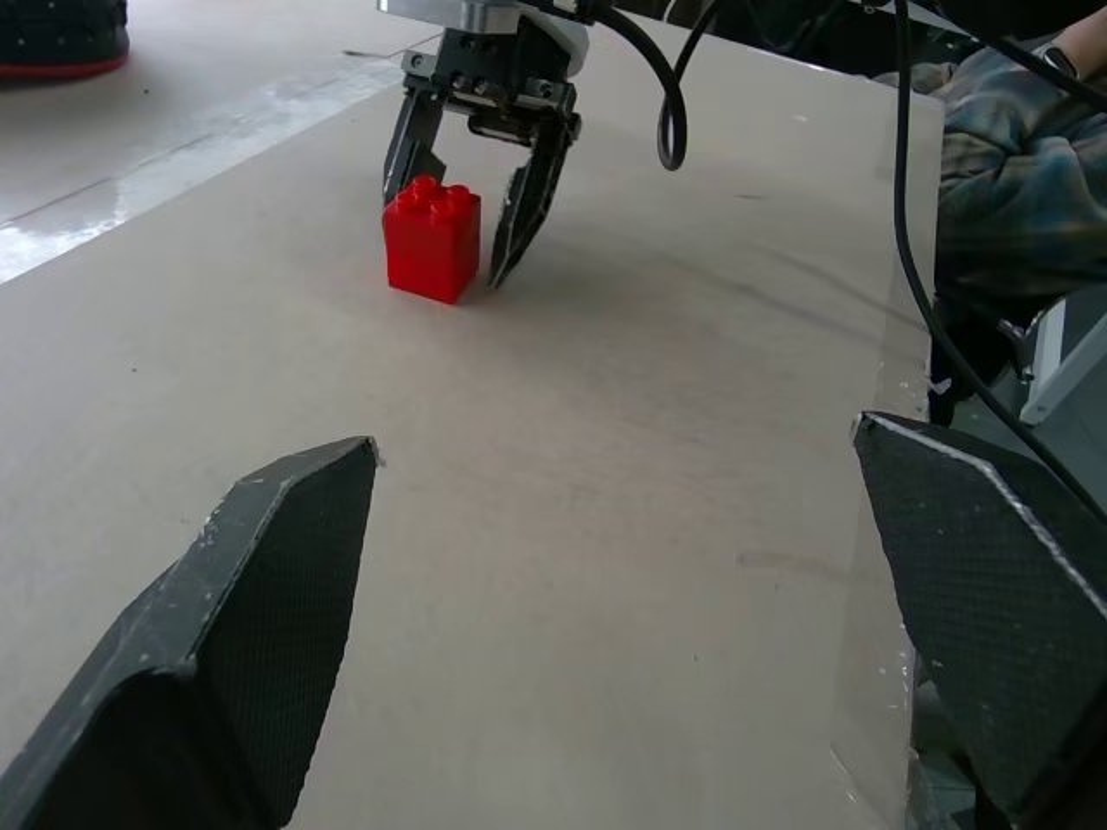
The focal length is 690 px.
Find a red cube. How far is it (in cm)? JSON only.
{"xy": [433, 223], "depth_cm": 27.1}
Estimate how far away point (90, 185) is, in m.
0.325
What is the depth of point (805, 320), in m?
0.313
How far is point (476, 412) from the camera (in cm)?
24.6
